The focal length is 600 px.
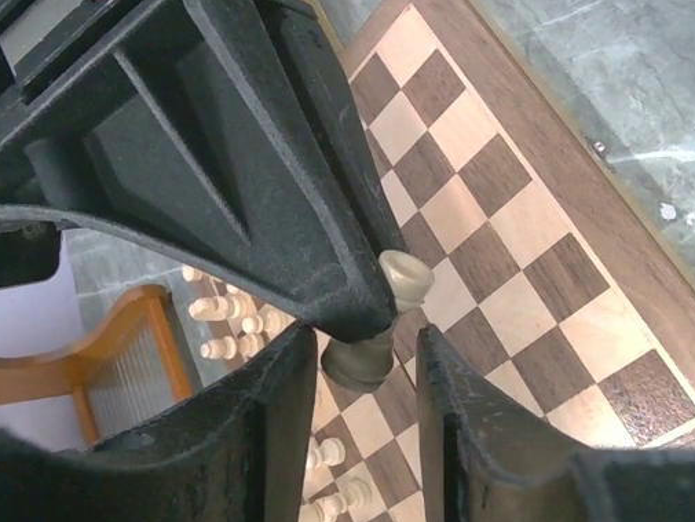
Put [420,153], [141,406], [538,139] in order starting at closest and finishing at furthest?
[538,139]
[420,153]
[141,406]

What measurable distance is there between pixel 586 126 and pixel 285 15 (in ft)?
0.614

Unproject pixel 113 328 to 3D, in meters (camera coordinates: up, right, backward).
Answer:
(-0.060, -0.207, -0.544)

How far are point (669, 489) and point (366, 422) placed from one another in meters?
0.324

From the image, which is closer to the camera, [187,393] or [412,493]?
[412,493]

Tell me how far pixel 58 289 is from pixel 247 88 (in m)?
0.626

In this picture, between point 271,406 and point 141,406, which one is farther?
point 141,406

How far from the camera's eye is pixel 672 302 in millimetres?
233

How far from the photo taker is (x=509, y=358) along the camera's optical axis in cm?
28.2

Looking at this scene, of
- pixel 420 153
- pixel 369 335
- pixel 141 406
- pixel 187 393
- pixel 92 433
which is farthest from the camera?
pixel 92 433

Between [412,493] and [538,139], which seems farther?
[412,493]

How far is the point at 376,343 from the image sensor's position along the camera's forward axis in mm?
132

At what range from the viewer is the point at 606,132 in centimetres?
27.5

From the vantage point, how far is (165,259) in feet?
1.778

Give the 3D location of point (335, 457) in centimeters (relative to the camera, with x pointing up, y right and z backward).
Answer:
(-11.7, -0.7, -35.5)

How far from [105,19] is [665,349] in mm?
227

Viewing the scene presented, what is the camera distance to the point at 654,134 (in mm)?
260

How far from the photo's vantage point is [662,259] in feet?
0.773

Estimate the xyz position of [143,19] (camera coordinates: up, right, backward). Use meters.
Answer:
(0.048, -0.040, -0.121)

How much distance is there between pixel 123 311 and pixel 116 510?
20.01 inches

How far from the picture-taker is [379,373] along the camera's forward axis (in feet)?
0.448

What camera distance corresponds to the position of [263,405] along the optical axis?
9.3 cm

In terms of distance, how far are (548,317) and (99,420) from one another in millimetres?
511
